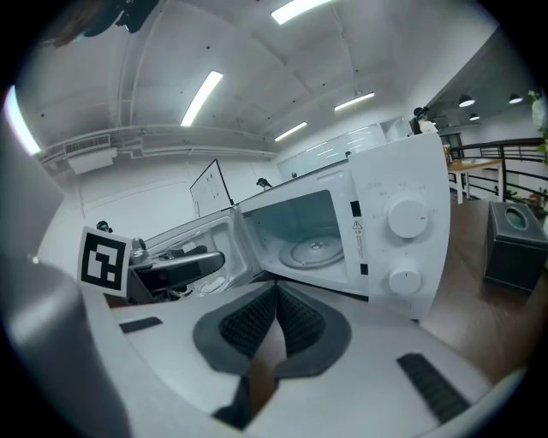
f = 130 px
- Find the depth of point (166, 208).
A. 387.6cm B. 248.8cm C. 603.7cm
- B. 248.8cm
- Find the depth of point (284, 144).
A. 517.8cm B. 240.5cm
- A. 517.8cm
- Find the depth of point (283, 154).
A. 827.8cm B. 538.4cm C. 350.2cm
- B. 538.4cm
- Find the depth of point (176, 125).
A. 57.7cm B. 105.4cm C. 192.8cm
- C. 192.8cm
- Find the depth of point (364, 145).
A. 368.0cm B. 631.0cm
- A. 368.0cm
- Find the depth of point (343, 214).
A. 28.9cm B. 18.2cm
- B. 18.2cm
